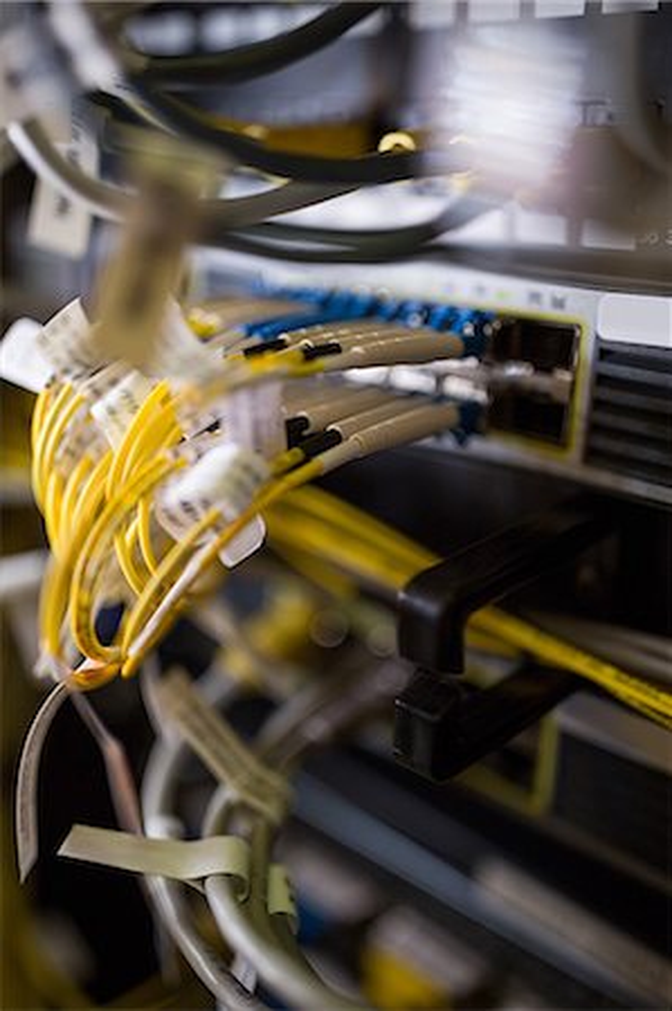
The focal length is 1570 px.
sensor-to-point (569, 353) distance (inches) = 15.5
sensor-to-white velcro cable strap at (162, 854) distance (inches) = 14.9
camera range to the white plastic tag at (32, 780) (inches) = 15.1
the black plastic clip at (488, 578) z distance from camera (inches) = 14.2
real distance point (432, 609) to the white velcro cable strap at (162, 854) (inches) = 3.7
